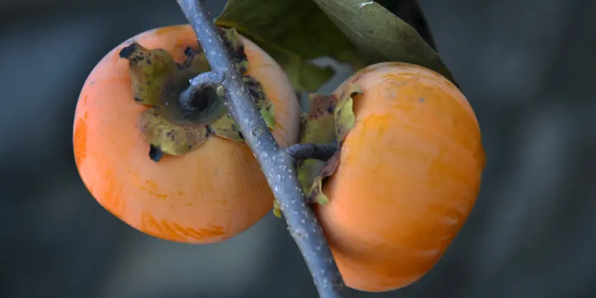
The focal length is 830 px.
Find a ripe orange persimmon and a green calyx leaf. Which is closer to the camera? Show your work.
Ripe orange persimmon: at (401, 177), depth: about 24.0 cm
Green calyx leaf: at (169, 88), depth: about 27.9 cm
Comparison: 24.0 < 27.9
Closer to the camera: ripe orange persimmon
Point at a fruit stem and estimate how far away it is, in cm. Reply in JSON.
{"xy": [311, 151], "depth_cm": 25.0}
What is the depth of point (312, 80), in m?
0.342
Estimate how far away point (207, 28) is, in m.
0.260
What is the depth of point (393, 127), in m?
0.242
